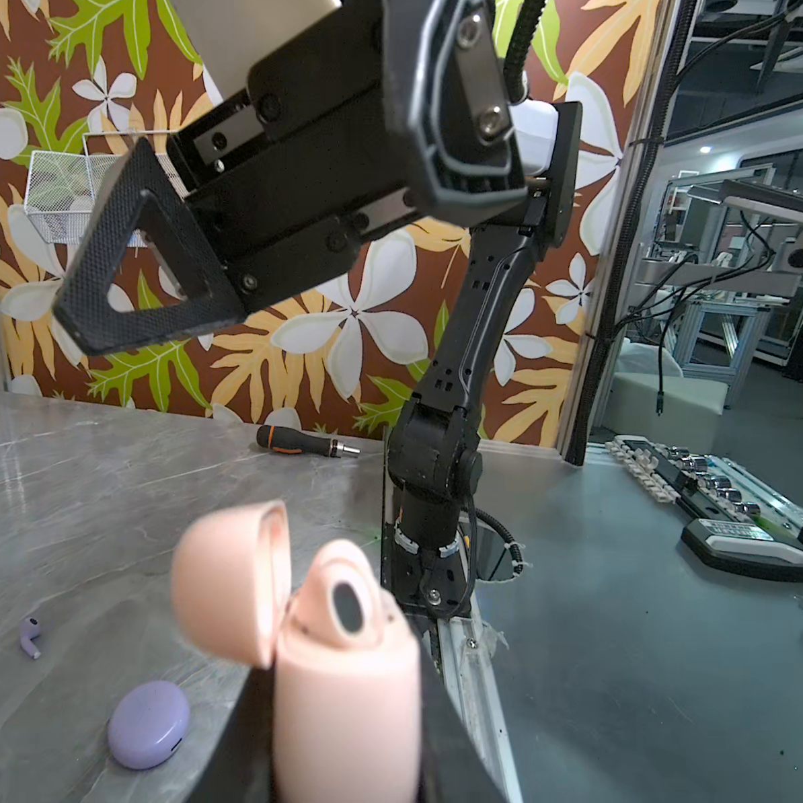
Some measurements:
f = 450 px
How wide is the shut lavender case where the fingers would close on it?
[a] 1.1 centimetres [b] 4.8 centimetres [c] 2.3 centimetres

[b]

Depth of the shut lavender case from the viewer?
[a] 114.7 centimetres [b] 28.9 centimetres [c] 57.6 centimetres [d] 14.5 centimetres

[b]

